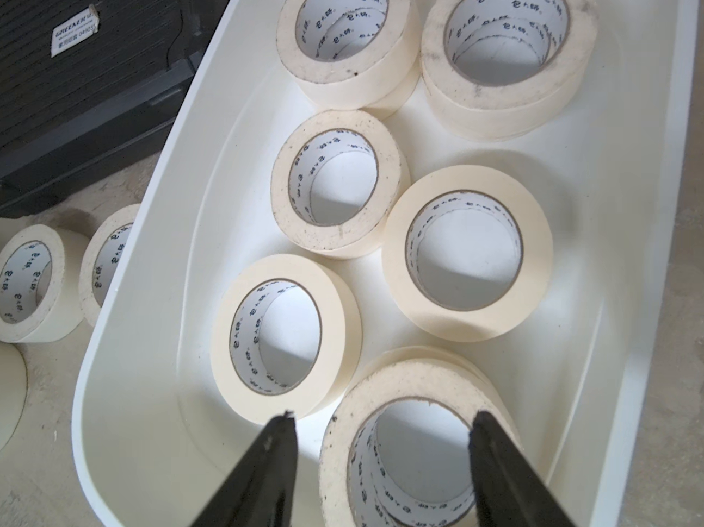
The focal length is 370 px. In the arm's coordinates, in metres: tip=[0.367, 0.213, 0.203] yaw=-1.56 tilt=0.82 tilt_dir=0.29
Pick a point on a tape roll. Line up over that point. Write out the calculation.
Tape roll: pixel (512, 21)
Spot straight below the gripper: (440, 393)
Error right in the image ≈ 0.067 m
Error up in the image ≈ 0.266 m
Image right, in the arm's axes = (cos(yaw), sin(yaw)) = (cos(-1.56), sin(-1.56)) = (0.011, -1.000)
Image up, in the arm's axes = (-sin(yaw), cos(yaw)) = (1.000, 0.011)
Move = error right × image right + error up × image up = 0.067 × (0.011, -1.000) + 0.266 × (1.000, 0.011) = (0.267, -0.064) m
New position = tip + move = (0.367, 0.213) + (0.267, -0.064) = (0.634, 0.149) m
Distance to move = √(0.267² + (-0.064)²) = 0.275 m
Lined up already (within 0.02 m)? 0.275 ≥ 0.02, so no
